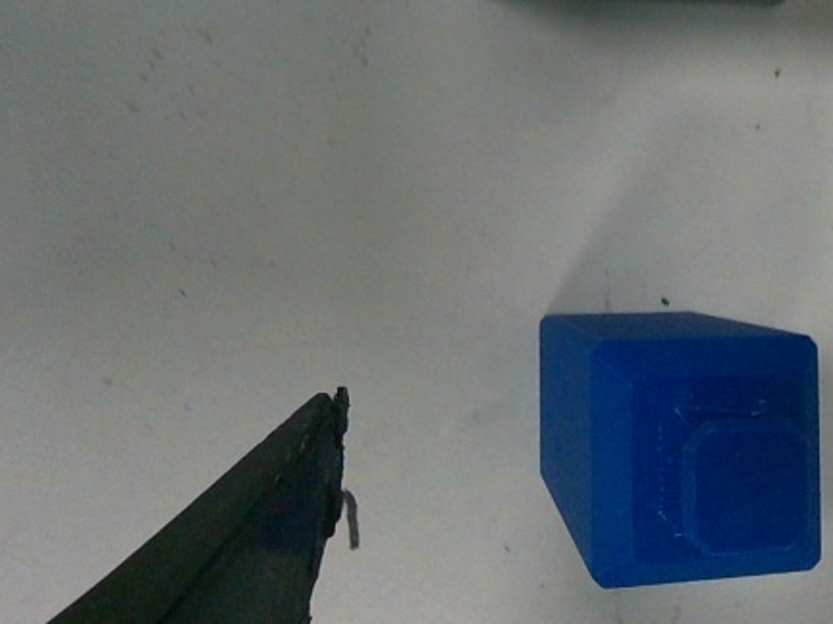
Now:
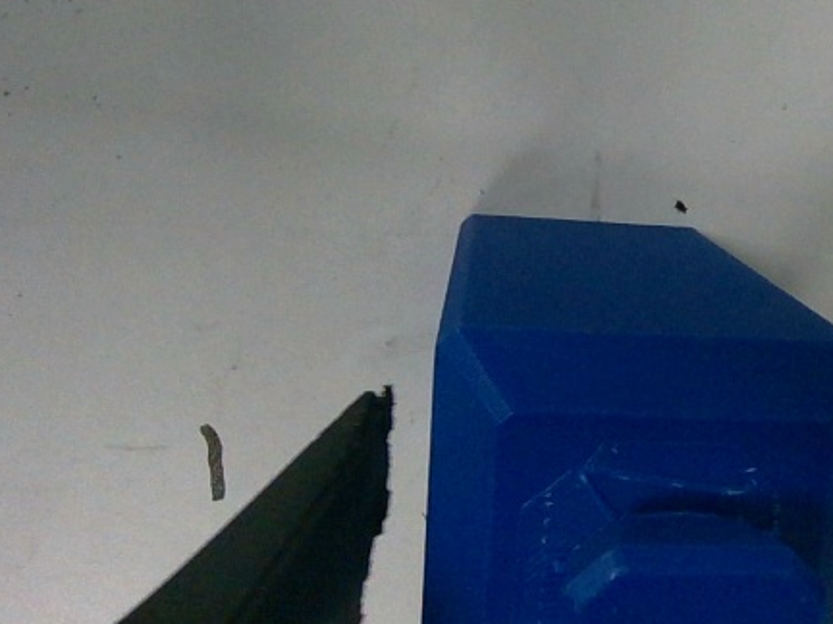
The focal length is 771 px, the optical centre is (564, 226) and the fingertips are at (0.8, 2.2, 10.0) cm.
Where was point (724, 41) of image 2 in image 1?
[681, 190]
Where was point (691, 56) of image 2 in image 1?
[661, 201]
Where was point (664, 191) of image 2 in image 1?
[652, 292]
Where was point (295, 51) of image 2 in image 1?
[403, 218]
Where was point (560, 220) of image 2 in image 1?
[594, 314]
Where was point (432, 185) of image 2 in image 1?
[499, 303]
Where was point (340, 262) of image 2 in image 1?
[437, 361]
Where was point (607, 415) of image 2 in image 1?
[685, 377]
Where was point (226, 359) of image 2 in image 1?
[359, 437]
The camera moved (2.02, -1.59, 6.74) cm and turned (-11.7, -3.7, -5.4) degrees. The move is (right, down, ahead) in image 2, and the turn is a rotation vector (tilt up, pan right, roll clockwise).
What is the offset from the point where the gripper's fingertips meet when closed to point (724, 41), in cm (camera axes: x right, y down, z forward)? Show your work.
Same point in image 1: (681, 190)
Lens distortion: small
Without the rotation = (681, 190) rotated by (11.7, 3.7, 5.4) degrees = (748, 41)
Disparity in x = 748 − 724 = 24 px
Pixels from centre = 748 − 564 = 184 px
Depth = (focal length × move right − pixels from centre × move ahead) / disparity = (771 × 2.02 − 184 × 6.74) / 24 = (1557.42 − 1240.16) / 24 = 317.26 / 24 = 13.2 cm
Right of the camera = (x − centre x) × depth / focal length = (724 − 564) × 13.2 / 771 = 2.7 cm
Down from the camera = (y − centre y) × depth / focal length = (41 − 226) × 13.2 / 771 = -3.2 cm
From the fingertips = (right, down, depth) − fingertips = (2.7, -3.2, 13.2) − (0.8, 2.2, 10.0) = (1.9, -5.4, 3.2) cm
Is that point where the fingertips would close? no
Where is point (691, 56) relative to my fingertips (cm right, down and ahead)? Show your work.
Same point in image 1: (661, 201)
Lens distortion: small
Without the rotation = (661, 201) rotated by (11.7, 3.7, 5.4) degrees = (725, 51)
Disparity in x = 725 − 691 = 34 px
Pixels from centre = 725 − 564 = 161 px
Depth = (focal length × move right − pixels from centre × move ahead) / disparity = (771 × 2.02 − 161 × 6.74) / 34 = (1557.42 − 1085.14) / 34 = 472.28 / 34 = 13.9 cm
Right of the camera = (x − centre x) × depth / focal length = (691 − 564) × 13.9 / 771 = 2.3 cm
Down from the camera = (y − centre y) × depth / focal length = (56 − 226) × 13.9 / 771 = -3.1 cm
From the fingertips = (right, down, depth) − fingertips = (2.3, -3.1, 13.9) − (0.8, 2.2, 10.0) = (1.5, -5.3, 3.9) cm
Is that point where the fingertips would close? no
